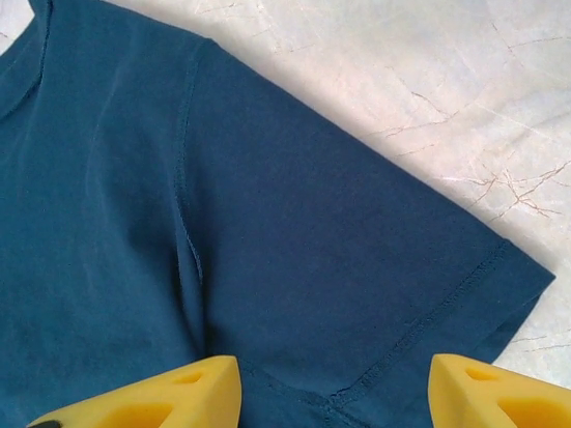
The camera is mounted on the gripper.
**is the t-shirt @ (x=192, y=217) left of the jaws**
yes

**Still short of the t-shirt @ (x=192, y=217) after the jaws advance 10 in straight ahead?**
no

